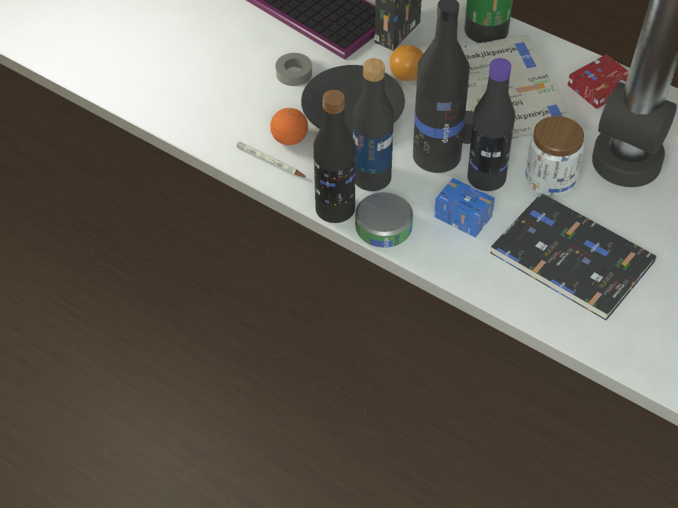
the spot at pixel (366, 327) distance from viewpoint (m): 2.51
sensor-to-box @ (464, 207) distance (m): 1.84
the box @ (464, 207) → the book @ (573, 255) length (m): 0.17
Euclidean the spot at pixel (0, 495)–the bottle @ (373, 130) (m): 1.02
camera range to the book @ (573, 255) (m): 1.82
depth margin the spot at pixel (376, 445) over the bottle @ (373, 130) (m): 0.52
camera-to-spot at pixel (529, 247) distance (m): 1.83
